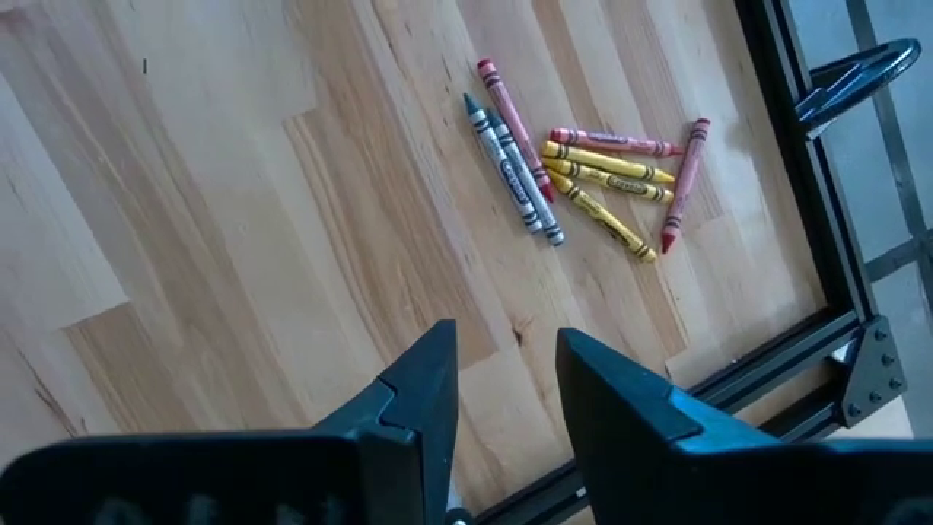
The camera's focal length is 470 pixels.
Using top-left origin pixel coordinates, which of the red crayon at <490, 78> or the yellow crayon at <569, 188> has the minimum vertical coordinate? The red crayon.
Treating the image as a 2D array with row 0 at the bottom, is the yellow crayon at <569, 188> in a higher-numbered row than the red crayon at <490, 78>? No.
